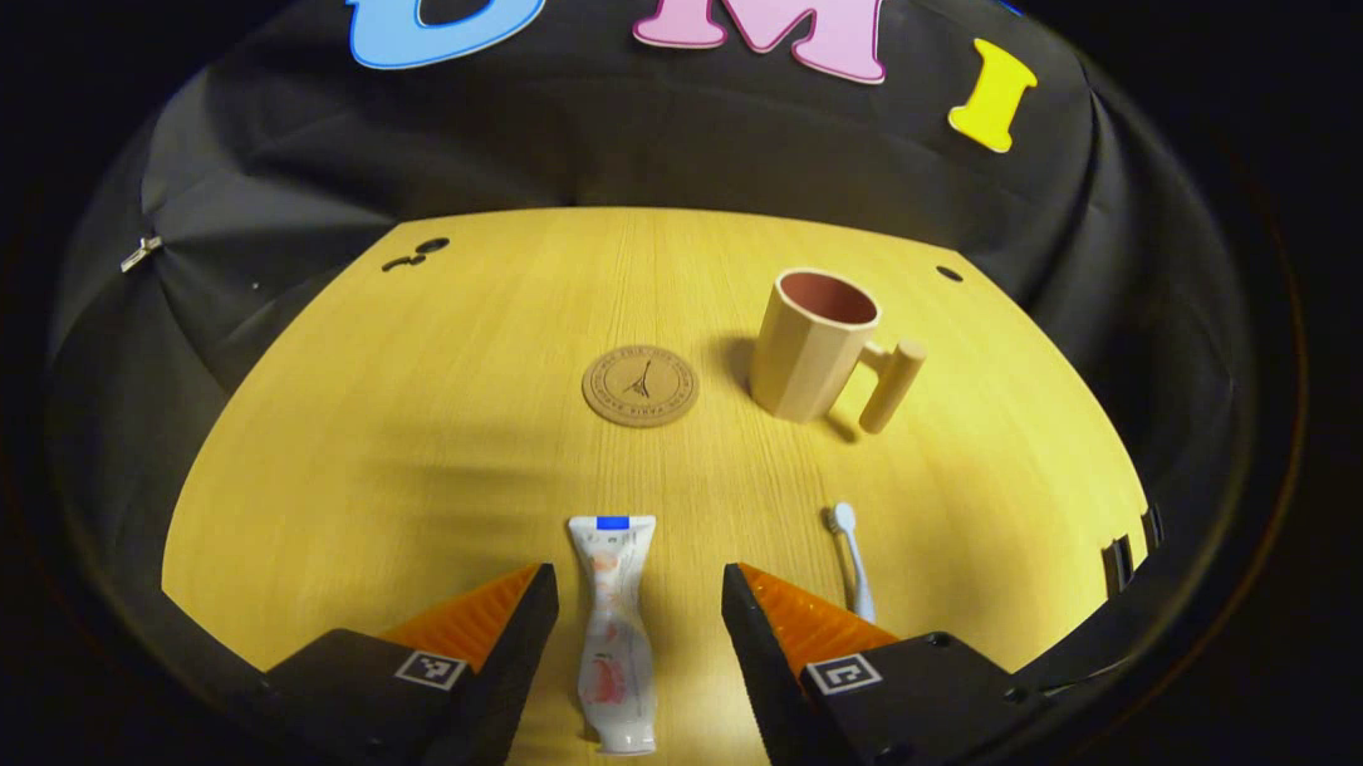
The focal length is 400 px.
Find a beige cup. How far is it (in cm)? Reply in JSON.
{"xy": [812, 344], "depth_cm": 23.5}
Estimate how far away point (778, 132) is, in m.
0.425
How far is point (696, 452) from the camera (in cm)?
26.9
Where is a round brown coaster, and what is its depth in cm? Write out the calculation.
Location: (638, 386)
Edges: (582, 386), (699, 386)
Size in pixels = 699 - 582 = 117 px
Real size: about 9.0 cm
Depth = focal length * real size / size in pixels = 400 * 9.0 / 117 = 30.8 cm
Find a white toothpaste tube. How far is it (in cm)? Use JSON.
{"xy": [614, 634], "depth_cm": 17.1}
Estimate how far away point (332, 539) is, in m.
0.198
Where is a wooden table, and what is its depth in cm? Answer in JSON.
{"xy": [446, 411], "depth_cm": 28.5}
